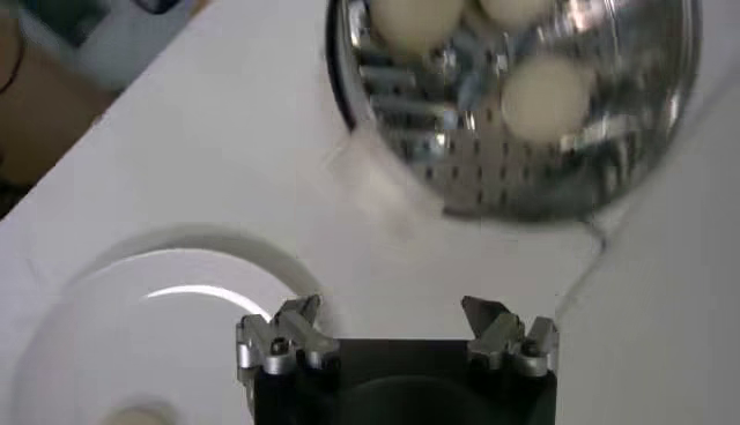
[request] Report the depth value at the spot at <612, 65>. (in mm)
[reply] 368 mm
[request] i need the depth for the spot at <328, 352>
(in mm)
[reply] 147 mm
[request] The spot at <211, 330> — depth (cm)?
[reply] 43.3 cm
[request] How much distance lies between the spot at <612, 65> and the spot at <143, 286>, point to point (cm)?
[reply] 53.4 cm
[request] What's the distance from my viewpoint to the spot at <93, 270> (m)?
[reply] 0.405 m
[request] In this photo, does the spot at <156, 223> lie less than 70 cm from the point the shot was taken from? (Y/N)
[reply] Y
